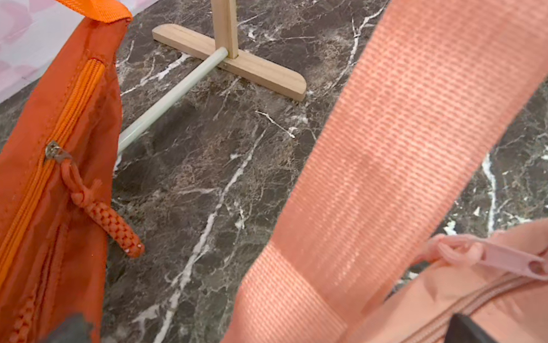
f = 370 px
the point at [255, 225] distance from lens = 33.7cm
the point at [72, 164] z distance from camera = 25.2cm
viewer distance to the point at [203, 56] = 46.0cm
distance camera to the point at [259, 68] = 44.4cm
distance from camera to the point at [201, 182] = 36.1cm
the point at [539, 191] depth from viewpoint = 37.2cm
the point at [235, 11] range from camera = 41.0cm
